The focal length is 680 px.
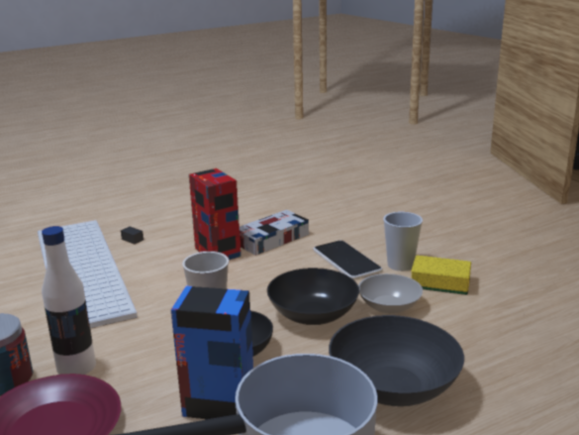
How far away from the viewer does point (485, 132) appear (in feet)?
6.944

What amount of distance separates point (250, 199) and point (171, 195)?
0.203 m

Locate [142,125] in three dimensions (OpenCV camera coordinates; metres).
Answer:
(-0.499, -0.312, 2.295)

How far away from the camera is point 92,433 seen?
89.3 cm

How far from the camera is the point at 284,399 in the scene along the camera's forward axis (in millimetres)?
921

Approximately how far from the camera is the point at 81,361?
3.324 feet

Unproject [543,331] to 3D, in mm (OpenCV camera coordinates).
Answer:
(407, 182, 1113)

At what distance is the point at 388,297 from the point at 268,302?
0.211 meters

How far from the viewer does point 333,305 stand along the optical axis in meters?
1.187

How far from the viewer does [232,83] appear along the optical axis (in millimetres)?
2844

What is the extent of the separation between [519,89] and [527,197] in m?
0.292

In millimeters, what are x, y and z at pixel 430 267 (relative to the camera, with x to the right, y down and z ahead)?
(253, 89, 1243)

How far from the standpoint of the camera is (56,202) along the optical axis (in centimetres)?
166.9

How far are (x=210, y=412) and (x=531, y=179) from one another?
111.2 centimetres

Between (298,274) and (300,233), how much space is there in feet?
0.773

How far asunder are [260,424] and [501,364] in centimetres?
38.0

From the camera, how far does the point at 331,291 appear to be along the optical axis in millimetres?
1209

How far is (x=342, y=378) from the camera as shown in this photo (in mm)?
894
